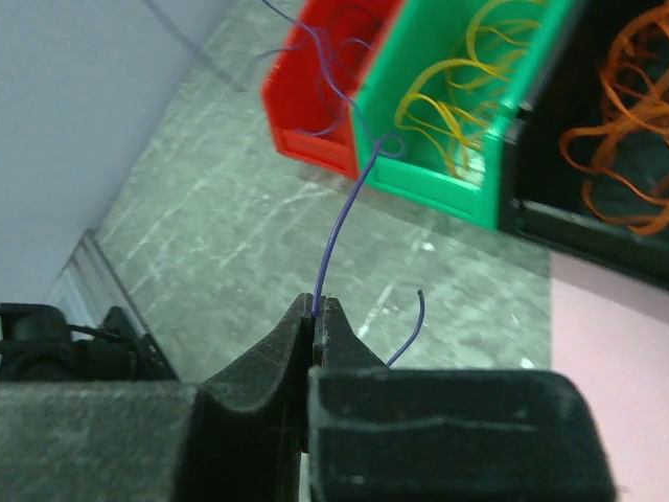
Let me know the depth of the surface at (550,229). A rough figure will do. Maybe 26 cm.
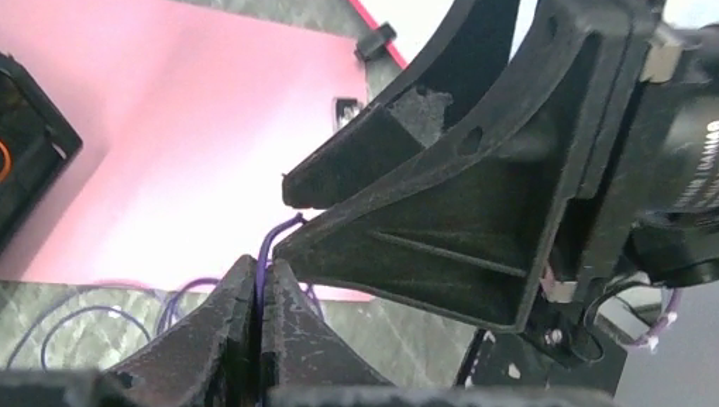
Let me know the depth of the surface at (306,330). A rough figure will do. Maybe 10 cm.
